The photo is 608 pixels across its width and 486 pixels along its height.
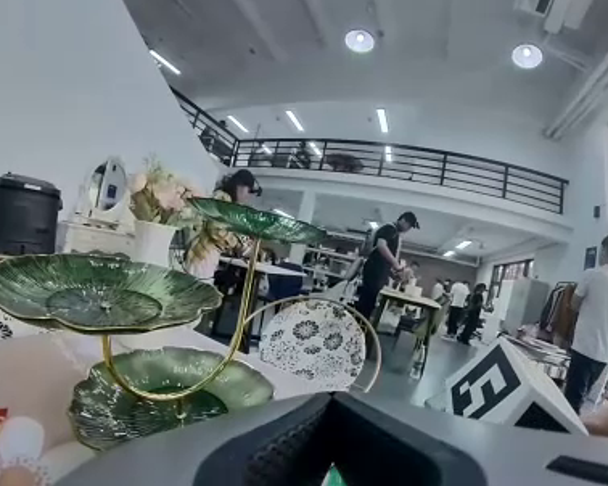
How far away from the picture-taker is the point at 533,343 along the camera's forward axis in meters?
2.289

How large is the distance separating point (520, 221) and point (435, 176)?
184.5cm

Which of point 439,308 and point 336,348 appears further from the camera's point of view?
point 439,308

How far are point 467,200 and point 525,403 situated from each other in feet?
15.811

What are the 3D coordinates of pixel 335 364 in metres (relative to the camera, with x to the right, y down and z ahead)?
(0.113, 0.449, 0.822)

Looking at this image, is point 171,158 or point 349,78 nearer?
point 171,158

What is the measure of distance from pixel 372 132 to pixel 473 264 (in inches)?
172.84

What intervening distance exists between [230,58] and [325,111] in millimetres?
2547

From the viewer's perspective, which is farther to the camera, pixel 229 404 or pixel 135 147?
pixel 135 147

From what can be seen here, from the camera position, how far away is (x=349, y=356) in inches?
32.70

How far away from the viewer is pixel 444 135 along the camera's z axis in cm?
460.3

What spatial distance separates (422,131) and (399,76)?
1.241 metres

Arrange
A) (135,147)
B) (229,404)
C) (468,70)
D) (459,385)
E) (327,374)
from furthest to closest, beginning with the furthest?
(468,70) > (135,147) > (327,374) > (229,404) > (459,385)

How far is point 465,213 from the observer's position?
3950 mm

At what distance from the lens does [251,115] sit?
19.625 feet

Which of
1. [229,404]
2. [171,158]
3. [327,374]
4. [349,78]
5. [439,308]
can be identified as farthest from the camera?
[349,78]

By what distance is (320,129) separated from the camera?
5.666m

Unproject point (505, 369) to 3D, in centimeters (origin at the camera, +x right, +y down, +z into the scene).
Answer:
(11.9, 7.1, 10.3)

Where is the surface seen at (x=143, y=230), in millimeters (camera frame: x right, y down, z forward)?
(-286, -28, 401)

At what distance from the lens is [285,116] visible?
225.91 inches

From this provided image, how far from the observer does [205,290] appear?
238 mm

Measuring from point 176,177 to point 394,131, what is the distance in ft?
18.440

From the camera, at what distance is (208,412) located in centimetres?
25.8
